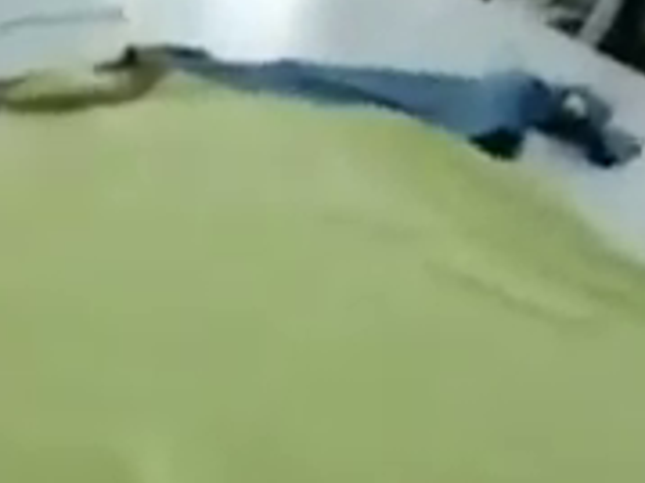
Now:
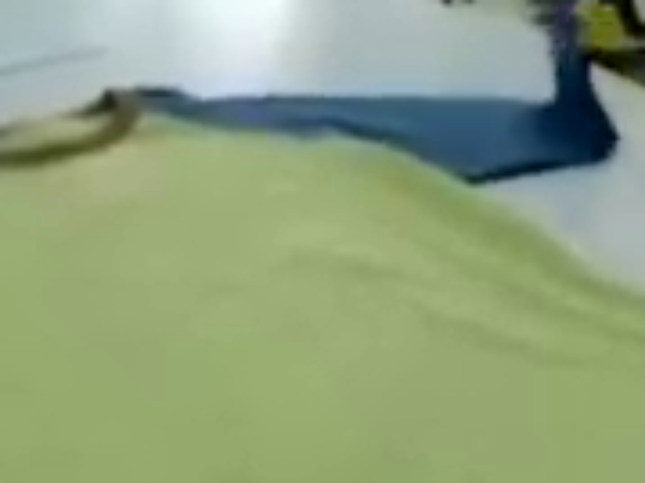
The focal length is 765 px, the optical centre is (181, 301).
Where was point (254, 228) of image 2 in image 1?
[276, 185]
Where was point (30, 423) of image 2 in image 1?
[42, 360]
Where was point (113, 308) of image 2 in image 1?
[131, 252]
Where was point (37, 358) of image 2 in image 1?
[51, 297]
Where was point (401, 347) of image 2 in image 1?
[425, 309]
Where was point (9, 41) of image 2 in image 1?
out of view
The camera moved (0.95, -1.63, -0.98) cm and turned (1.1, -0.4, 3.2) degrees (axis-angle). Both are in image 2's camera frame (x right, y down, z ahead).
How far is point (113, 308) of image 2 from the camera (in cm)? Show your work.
Match in image 1: (131, 252)
Lens distortion: small
Corrected for the turn = (131, 252) rotated by (-1.1, 0.4, -3.2) degrees = (134, 269)
Disparity in y = 269 - 308 = -39 px
Pixels from centre = 269 - 301 = -32 px
Depth = (focal length * move down - pixels from centre * move ahead) / disparity = (765 * (-1.63) - (-32) * (-0.98)) / (-39) = (-1246.95 - 31.36) / (-39) = -1278.31 / (-39) = 32.8 cm
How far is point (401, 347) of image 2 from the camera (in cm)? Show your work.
Match in image 1: (425, 309)
Lens distortion: too large to triangulate
Depth by eye: about 31.2 cm
